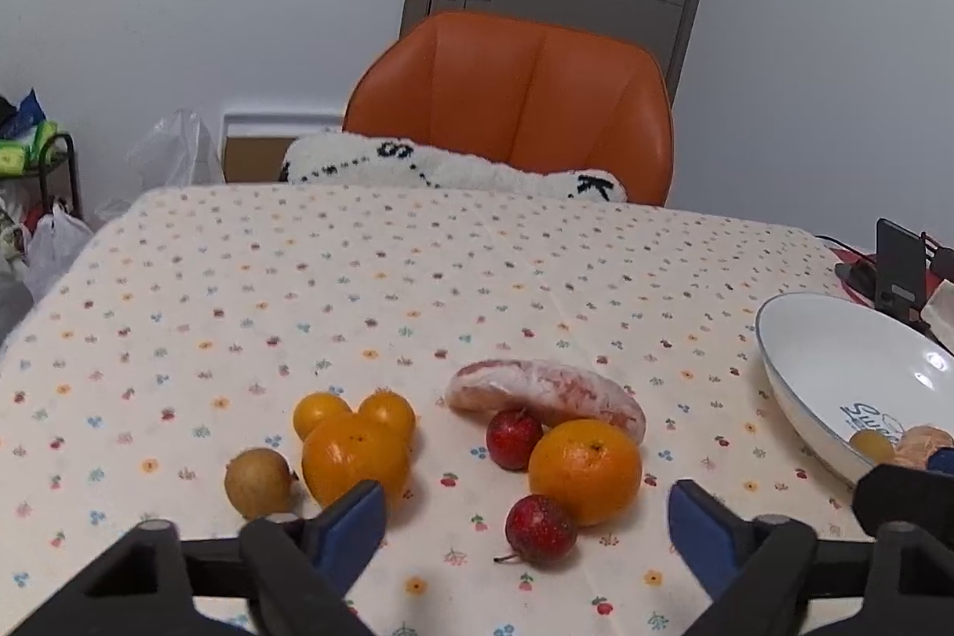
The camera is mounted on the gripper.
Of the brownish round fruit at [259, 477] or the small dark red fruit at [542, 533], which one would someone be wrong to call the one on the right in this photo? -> the brownish round fruit
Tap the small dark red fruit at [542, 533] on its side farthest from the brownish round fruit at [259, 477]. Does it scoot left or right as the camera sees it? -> left
